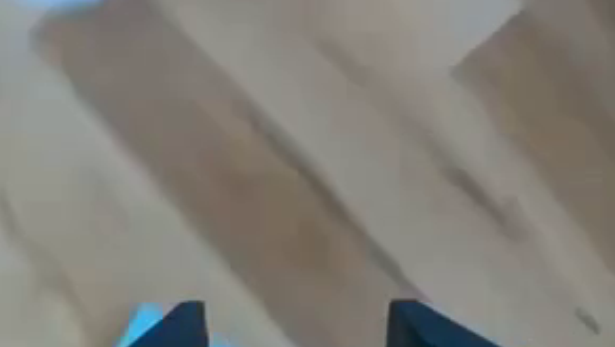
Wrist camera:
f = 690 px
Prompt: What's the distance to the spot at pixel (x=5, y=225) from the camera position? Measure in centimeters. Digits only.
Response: 22.5

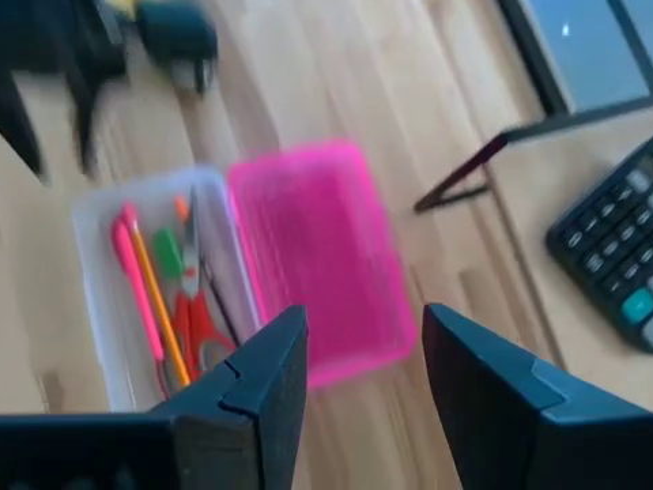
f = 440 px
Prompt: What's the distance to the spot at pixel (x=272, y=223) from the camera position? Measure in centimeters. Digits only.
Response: 43.7

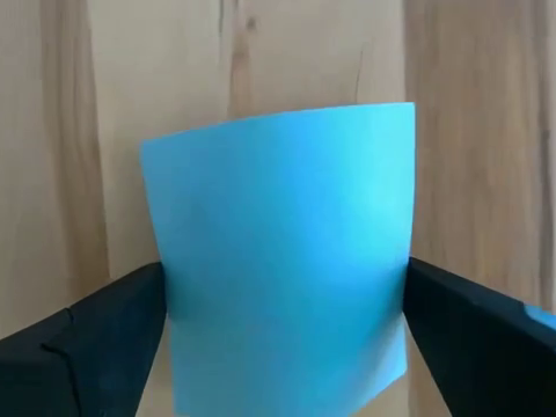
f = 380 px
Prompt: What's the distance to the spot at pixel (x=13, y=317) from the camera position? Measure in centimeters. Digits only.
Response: 9.9

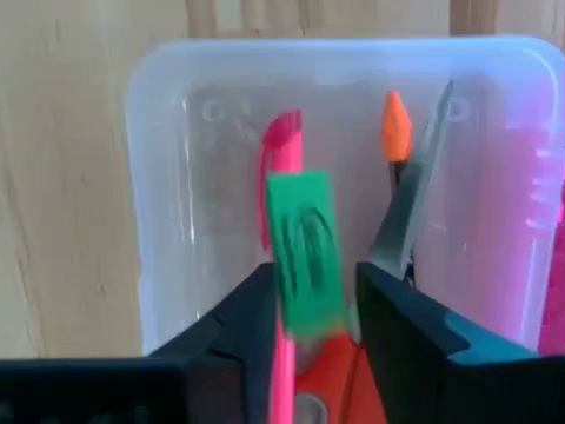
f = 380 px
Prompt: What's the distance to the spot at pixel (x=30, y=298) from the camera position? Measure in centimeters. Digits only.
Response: 15.9

